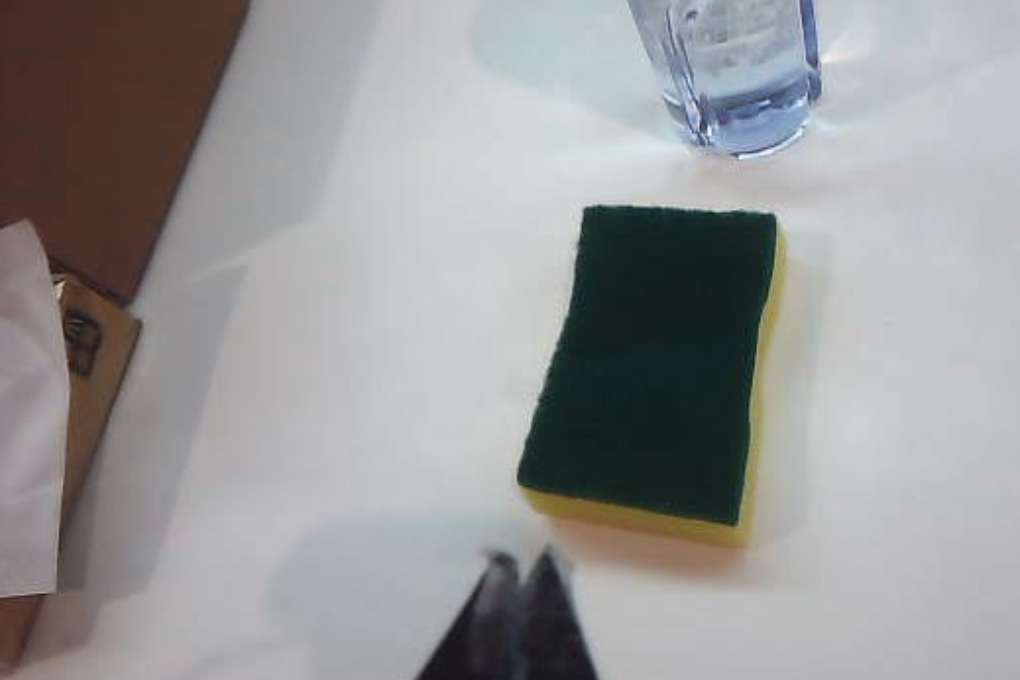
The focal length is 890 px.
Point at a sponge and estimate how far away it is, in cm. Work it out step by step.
Position in the image: (643, 433)
Opposite edges: (629, 526), (667, 208)
Apparent size = sqrt((667 - 629)**2 + (526 - 208)**2) = 320 px
Physical size ~ 10.4 cm
Distance from the camera = focal length * physical size / apparent size = 890 * 10.4 / 320 = 28.9 cm
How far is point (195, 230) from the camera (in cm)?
40.5
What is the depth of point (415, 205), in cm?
37.9
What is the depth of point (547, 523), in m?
0.295
